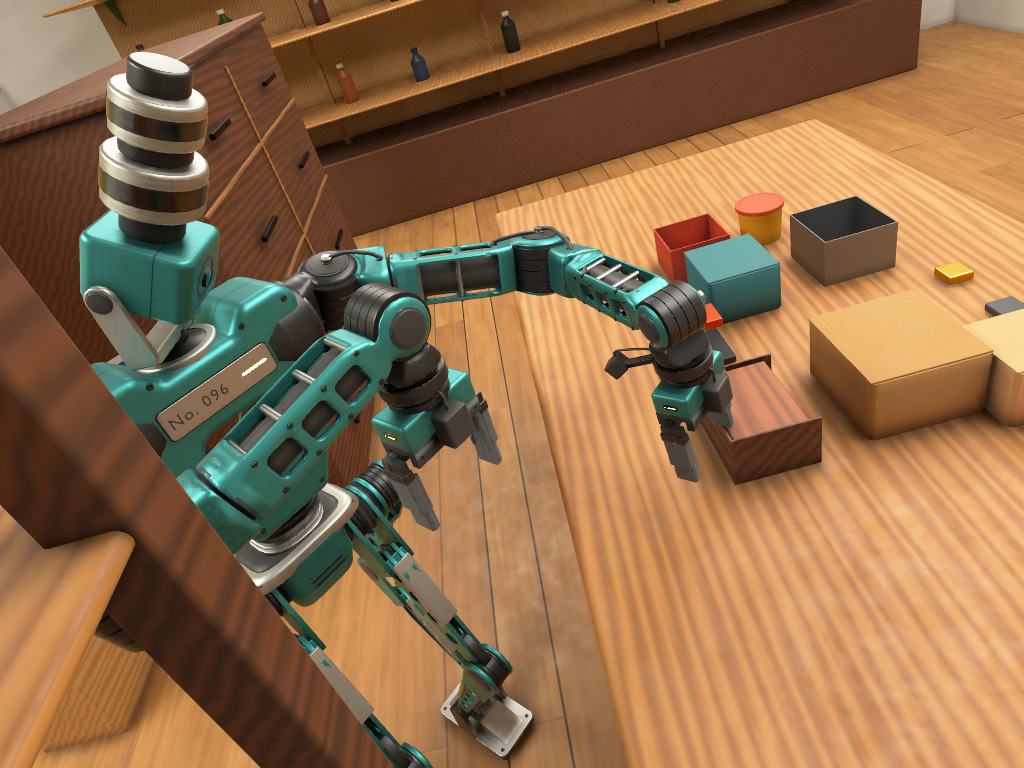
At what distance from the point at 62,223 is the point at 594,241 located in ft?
4.167

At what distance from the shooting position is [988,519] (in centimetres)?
79.4

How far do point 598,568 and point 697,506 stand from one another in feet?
0.530

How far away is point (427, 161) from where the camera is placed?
4.211 metres

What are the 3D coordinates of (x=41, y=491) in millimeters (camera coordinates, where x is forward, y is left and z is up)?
(313, 216, -49)

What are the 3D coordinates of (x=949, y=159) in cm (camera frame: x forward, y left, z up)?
(317.9, -203.8, 104.6)

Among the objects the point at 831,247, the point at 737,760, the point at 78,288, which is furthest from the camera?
the point at 78,288

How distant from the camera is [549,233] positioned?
0.980 m

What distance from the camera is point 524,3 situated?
425.6 centimetres

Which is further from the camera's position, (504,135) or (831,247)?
(504,135)

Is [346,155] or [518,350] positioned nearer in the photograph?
[518,350]

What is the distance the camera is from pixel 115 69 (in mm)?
2099

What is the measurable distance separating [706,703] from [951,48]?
511.7 cm

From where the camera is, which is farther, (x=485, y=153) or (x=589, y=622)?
(x=485, y=153)

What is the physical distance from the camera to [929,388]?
0.886 meters

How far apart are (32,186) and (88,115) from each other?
0.227m

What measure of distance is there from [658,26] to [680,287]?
4154 millimetres

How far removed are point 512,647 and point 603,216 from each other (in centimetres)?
112.1

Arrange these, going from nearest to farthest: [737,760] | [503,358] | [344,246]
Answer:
1. [737,760]
2. [503,358]
3. [344,246]

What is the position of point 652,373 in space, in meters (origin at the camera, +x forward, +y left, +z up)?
(1.179, -0.243, 0.018)

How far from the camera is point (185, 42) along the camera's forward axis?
7.568 ft

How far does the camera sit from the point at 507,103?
13.861ft

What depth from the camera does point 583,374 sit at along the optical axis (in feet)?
4.034
